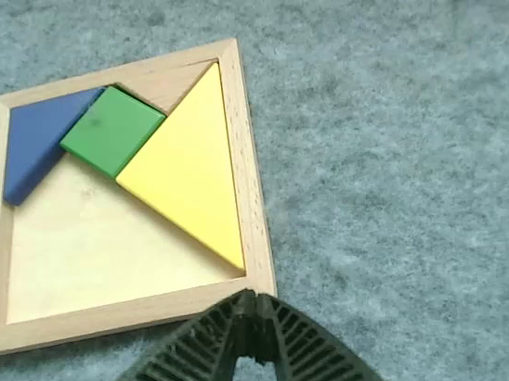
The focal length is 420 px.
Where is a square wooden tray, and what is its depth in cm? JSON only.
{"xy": [78, 263], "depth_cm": 16.9}
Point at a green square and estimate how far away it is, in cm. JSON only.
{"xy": [119, 122], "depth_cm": 18.0}
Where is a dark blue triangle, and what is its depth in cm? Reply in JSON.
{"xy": [38, 125], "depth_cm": 18.7}
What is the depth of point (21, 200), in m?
0.18
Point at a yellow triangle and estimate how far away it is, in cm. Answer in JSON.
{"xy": [178, 171], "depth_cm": 16.8}
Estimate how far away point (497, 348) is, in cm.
13.9
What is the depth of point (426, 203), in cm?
15.8
